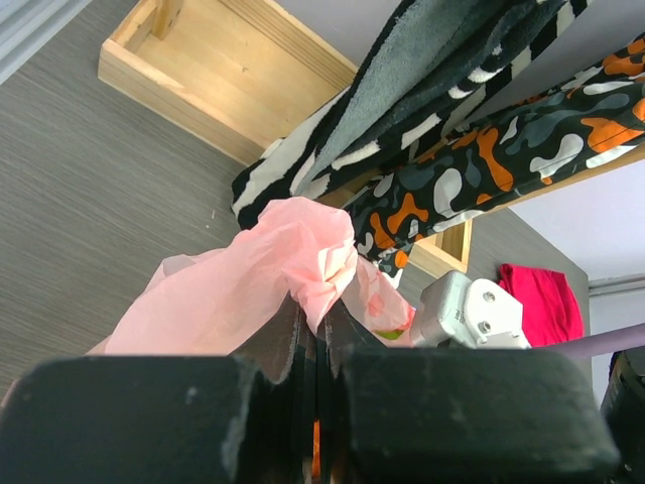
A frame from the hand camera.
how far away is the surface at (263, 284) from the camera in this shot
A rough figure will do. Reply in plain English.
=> Relative to the camera, the surface at (263, 284) sits at a depth of 0.15 m.
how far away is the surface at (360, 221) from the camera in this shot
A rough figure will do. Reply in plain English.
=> Relative to the camera, the surface at (360, 221) sits at a depth of 0.43 m.
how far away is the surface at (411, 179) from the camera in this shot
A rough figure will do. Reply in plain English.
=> Relative to the camera, the surface at (411, 179) sits at a depth of 0.38 m.
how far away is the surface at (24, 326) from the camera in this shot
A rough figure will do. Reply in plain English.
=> Relative to the camera, the surface at (24, 326) sits at a depth of 0.35 m.
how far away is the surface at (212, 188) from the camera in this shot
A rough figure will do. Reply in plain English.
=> Relative to the camera, the surface at (212, 188) sits at a depth of 0.48 m.
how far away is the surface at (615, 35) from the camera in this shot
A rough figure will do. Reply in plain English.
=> Relative to the camera, the surface at (615, 35) sits at a depth of 0.50 m.
